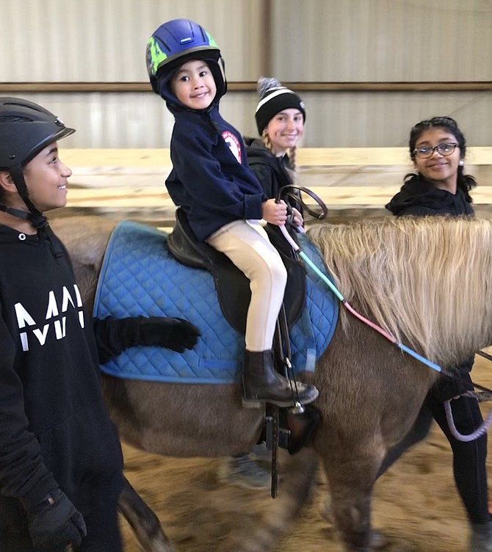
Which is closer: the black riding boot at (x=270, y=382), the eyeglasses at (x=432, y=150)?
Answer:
I'd say the black riding boot.
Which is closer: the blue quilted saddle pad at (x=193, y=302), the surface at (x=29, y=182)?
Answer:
I'd say the surface at (x=29, y=182).
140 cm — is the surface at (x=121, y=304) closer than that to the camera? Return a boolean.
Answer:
False
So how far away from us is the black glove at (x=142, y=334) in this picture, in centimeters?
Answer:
Estimated at 222.7 cm.
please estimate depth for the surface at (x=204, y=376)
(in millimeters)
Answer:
I'd estimate 2280 mm.
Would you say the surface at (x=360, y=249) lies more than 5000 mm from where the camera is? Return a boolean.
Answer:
False
